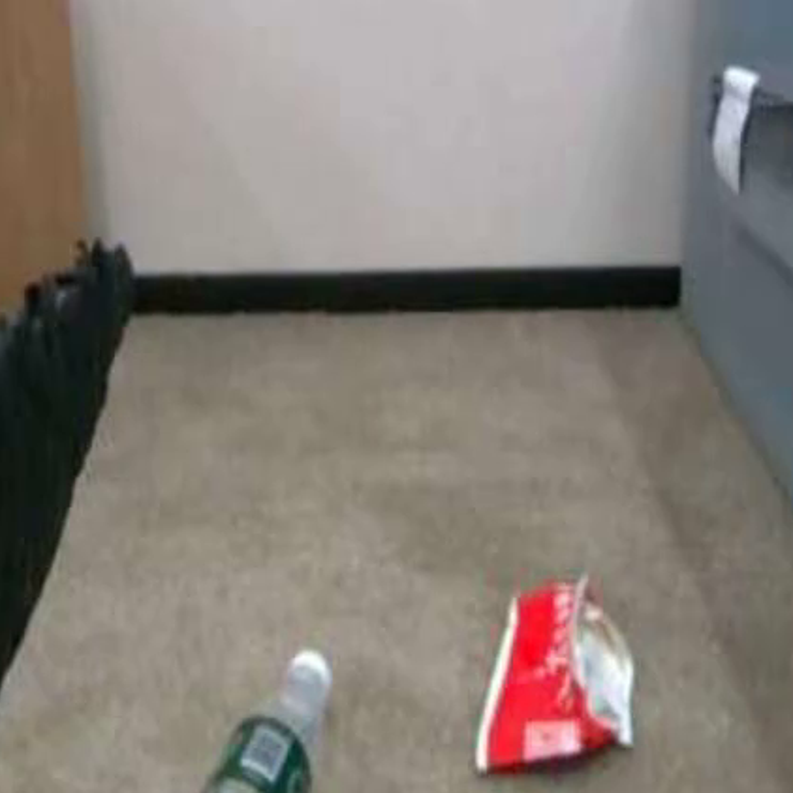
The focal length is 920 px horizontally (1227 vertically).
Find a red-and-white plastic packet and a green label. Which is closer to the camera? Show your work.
Red-and-white plastic packet: at (559, 692), depth: about 66.1 cm
Green label: at (264, 754), depth: about 53.7 cm
Compare the depths: 53.7 < 66.1
Closer to the camera: green label
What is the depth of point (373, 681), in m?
0.699
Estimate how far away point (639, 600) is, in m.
0.782
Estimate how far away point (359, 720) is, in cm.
66.5
